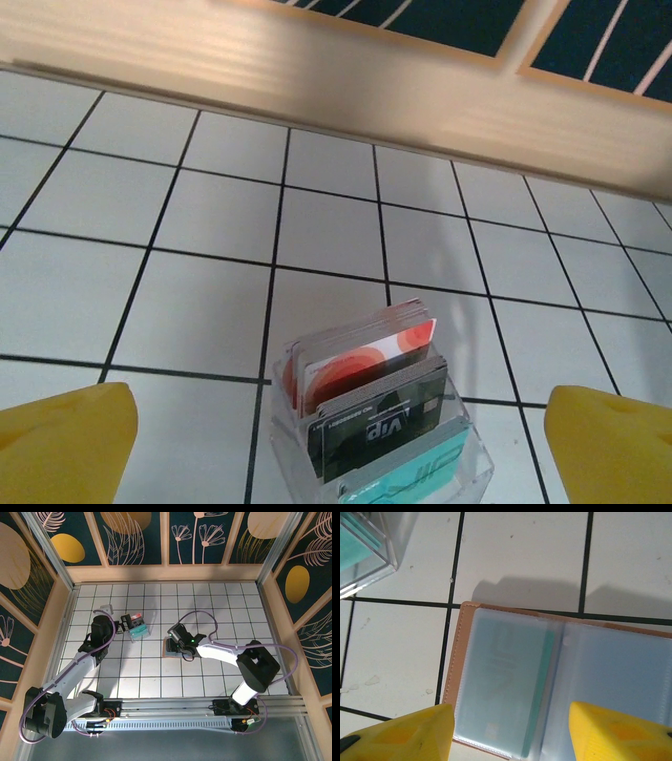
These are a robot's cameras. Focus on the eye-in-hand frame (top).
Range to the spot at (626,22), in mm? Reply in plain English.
The spot at (626,22) is at a depth of 427 mm.
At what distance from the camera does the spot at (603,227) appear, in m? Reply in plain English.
The camera is separated from the spot at (603,227) by 0.496 m.
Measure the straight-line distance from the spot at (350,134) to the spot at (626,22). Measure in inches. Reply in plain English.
The segment joining the spot at (350,134) and the spot at (626,22) has a length of 12.2 in.
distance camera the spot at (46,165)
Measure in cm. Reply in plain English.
Seen from the camera, the spot at (46,165) lies at a depth of 35.7 cm.
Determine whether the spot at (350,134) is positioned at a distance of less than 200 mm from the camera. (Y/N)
N
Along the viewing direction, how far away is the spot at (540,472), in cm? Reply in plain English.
From the viewpoint of this photo, the spot at (540,472) is 28.9 cm away.
